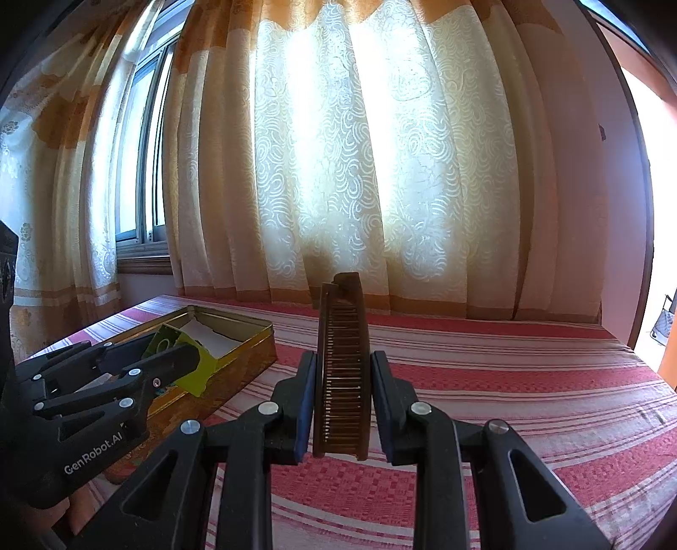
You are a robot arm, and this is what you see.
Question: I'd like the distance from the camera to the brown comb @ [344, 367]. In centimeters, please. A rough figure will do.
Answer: It's roughly 11 centimeters from the lens.

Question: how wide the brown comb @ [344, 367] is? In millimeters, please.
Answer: Probably around 23 millimeters.

